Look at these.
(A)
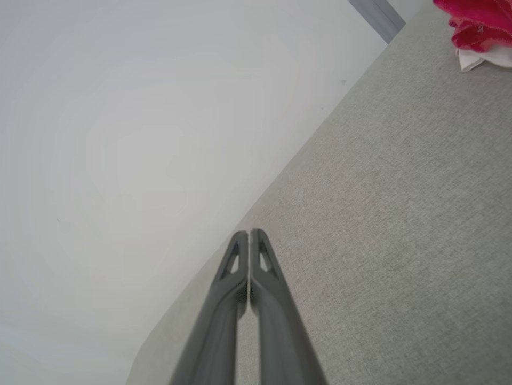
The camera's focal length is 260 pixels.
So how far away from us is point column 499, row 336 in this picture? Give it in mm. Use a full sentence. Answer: The range from the camera to point column 499, row 336 is 120 millimetres.
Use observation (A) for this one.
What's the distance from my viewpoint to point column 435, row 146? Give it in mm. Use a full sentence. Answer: Looking through the camera, point column 435, row 146 is about 202 millimetres away.
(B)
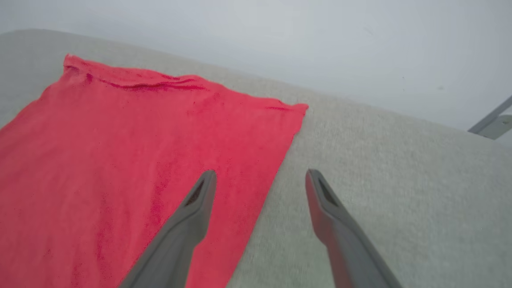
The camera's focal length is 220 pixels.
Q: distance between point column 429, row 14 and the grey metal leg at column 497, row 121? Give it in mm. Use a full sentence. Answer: The distance separating point column 429, row 14 and the grey metal leg at column 497, row 121 is roughly 273 millimetres.
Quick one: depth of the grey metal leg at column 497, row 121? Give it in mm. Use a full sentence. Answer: The distance between the camera and the grey metal leg at column 497, row 121 comes out to 402 millimetres.
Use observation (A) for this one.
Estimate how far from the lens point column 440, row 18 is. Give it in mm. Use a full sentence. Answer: Measured from the camera, point column 440, row 18 is 295 millimetres away.
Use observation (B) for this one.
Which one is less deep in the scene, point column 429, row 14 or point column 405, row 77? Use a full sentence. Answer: Of point column 429, row 14 and point column 405, row 77, the one in front from the camera's view is point column 429, row 14.
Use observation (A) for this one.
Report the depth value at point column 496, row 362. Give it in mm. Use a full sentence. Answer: Point column 496, row 362 lies at roughly 116 millimetres from the camera.
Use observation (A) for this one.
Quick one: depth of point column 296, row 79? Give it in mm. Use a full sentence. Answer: Point column 296, row 79 lies at roughly 570 millimetres from the camera.
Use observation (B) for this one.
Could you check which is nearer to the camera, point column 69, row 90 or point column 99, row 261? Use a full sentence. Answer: Of point column 69, row 90 and point column 99, row 261, the camera is closer to point column 99, row 261.
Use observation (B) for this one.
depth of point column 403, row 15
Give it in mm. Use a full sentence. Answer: The depth at point column 403, row 15 is 323 millimetres.
